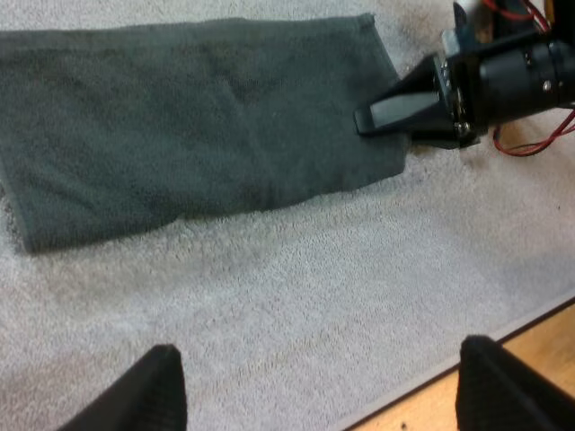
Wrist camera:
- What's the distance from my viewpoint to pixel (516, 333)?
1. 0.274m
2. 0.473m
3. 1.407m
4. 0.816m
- 2
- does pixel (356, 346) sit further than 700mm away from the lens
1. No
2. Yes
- 1
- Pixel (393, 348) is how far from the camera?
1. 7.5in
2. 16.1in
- 2
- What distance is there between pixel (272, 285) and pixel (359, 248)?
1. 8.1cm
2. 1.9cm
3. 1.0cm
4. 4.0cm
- 1
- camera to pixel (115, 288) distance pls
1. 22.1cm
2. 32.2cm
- 2
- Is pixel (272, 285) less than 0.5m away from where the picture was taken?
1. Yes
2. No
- 1
